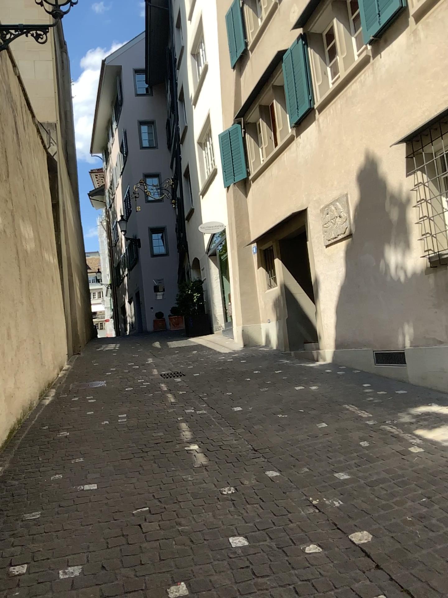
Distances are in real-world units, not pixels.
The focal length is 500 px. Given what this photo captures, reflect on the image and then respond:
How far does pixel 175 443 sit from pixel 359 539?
2.06 meters

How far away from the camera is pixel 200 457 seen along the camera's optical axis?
4.03 meters

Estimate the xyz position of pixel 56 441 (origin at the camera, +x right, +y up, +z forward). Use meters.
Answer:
(-1.55, -1.32, 4.56)

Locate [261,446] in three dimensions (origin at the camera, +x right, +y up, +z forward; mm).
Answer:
(310, -1264, 4234)

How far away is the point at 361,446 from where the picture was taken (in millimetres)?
4047

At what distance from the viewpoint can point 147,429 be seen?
4.82 m

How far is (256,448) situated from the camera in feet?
13.7

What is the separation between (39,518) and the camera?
310 cm

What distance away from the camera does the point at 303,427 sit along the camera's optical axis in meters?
4.64

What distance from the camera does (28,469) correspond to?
154 inches

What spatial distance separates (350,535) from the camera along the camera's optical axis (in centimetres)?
274

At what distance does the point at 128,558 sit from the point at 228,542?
0.54 m

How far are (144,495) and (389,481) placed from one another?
1.66m

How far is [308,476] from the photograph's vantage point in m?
3.55

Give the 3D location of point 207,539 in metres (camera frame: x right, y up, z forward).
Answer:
(-0.10, -1.34, 2.76)
